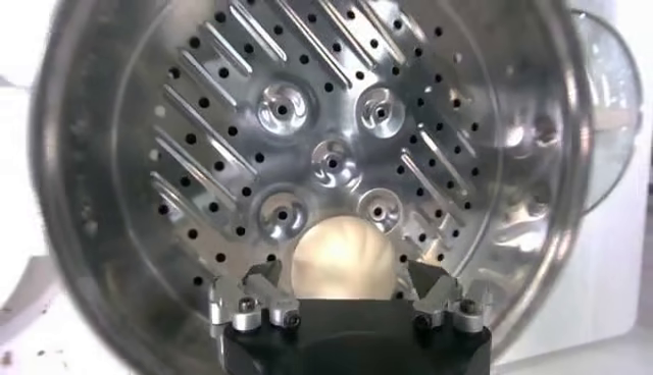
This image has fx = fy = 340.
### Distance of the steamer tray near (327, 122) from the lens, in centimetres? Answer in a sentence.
The steamer tray near (327, 122) lies at roughly 24.3 centimetres from the camera.

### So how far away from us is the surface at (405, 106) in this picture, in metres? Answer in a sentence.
The surface at (405, 106) has a depth from the camera of 0.257 metres.

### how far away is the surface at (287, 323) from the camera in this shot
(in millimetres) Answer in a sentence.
The surface at (287, 323) sits 143 millimetres from the camera.

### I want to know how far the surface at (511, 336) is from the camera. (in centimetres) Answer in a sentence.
From the lens, the surface at (511, 336) is about 21.0 centimetres away.

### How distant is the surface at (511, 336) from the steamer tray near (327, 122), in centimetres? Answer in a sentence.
distance from the steamer tray near (327, 122) to the surface at (511, 336) is roughly 18.5 centimetres

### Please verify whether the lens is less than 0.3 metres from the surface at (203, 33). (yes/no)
Yes

